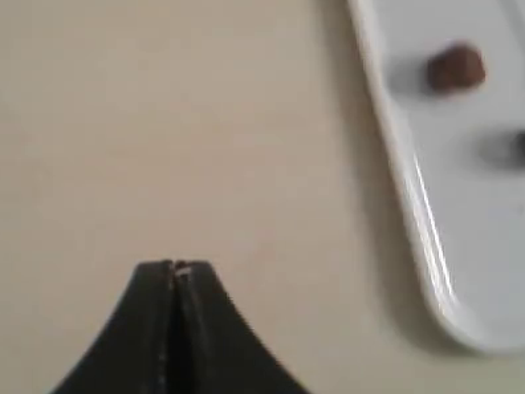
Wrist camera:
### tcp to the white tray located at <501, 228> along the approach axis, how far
7.9 in

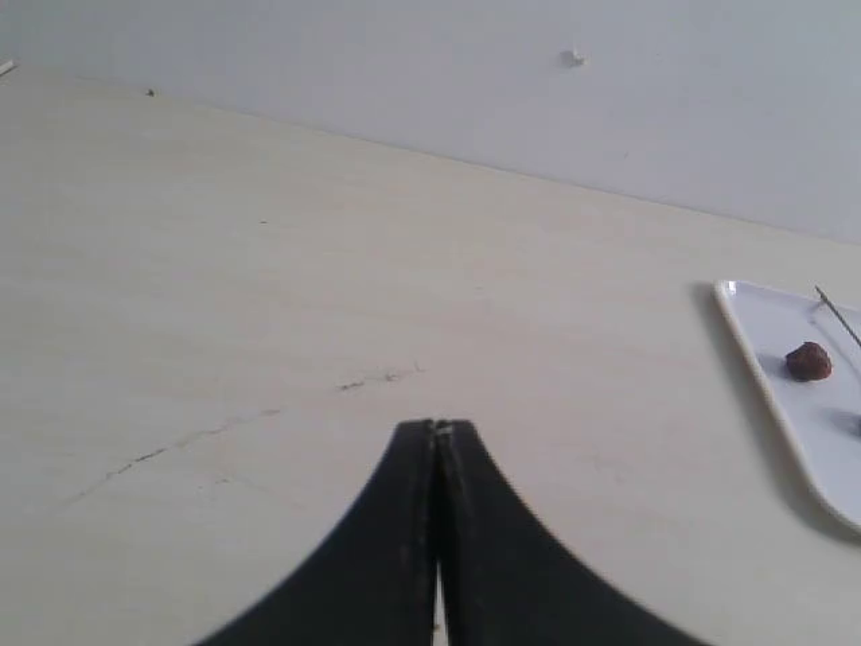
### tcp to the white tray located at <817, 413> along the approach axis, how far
11.1 in

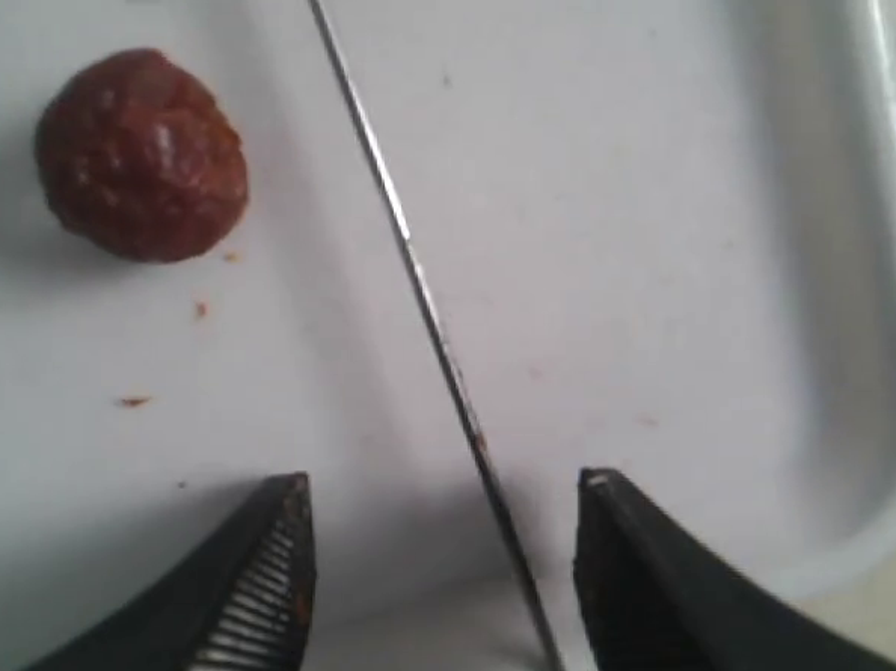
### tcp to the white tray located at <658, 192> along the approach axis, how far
0.7 in

